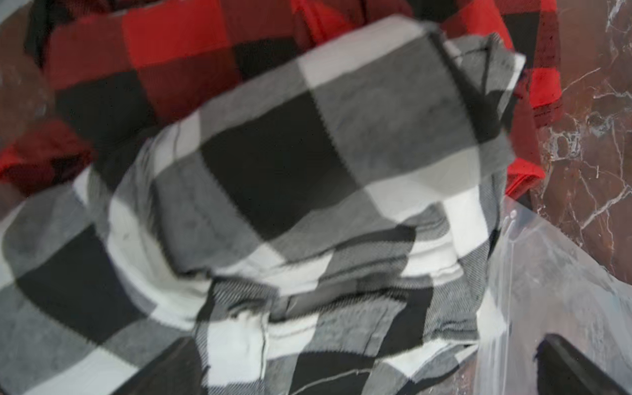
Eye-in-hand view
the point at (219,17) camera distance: 14.3 cm
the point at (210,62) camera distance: 14.5 cm
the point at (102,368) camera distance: 15.4 cm
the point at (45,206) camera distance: 13.9 cm
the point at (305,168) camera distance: 10.6 cm
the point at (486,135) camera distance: 9.4 cm
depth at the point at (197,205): 11.2 cm
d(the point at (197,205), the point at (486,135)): 9.1 cm
